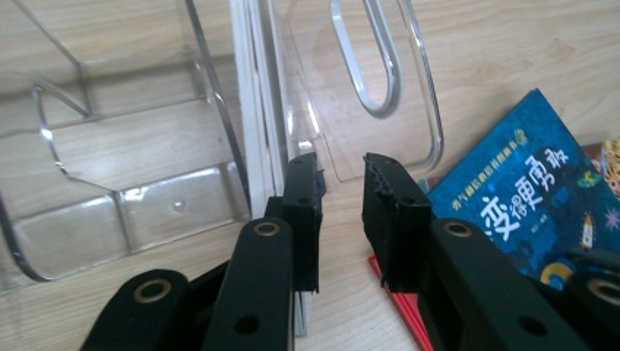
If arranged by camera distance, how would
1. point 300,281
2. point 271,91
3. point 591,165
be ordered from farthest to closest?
point 591,165 → point 271,91 → point 300,281

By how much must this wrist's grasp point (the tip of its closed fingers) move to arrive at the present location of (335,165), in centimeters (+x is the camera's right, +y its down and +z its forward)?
(1.2, -1.4, 15.9)

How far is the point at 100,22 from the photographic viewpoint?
23.7 cm

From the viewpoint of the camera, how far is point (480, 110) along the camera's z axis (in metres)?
0.323

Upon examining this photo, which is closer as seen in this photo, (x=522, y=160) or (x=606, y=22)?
(x=522, y=160)

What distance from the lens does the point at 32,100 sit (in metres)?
0.219

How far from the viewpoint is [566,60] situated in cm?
35.9

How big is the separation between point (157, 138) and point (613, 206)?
0.426 m

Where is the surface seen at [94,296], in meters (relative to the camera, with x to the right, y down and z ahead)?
(-0.146, 0.083, 0.214)

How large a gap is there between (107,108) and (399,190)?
23.2 centimetres

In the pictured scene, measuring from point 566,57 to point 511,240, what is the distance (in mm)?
241

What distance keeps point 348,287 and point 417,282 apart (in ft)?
0.626

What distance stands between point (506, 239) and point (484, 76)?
169mm

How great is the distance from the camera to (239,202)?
0.807ft

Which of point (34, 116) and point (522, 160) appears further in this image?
point (522, 160)

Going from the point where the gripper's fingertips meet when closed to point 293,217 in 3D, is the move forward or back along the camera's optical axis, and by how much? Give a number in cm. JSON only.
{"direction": "back", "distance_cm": 3.3}

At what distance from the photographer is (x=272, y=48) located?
0.430 ft

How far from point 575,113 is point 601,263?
0.176 metres

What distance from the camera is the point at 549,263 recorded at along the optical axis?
28.0 centimetres

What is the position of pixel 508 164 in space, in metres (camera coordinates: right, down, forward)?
(0.180, -0.009, 0.284)

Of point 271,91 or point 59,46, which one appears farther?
point 59,46

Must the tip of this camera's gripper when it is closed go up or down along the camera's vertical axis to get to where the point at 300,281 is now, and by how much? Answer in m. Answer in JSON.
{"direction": "down", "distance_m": 0.022}

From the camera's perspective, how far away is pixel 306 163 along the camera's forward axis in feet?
0.357

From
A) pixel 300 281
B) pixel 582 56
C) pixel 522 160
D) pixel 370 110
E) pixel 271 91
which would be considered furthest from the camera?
pixel 582 56

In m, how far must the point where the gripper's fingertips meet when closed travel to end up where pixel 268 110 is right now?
0.045

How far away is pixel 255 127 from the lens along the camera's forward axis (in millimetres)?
127

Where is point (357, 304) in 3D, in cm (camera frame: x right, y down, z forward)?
(4.0, 10.7, 26.0)
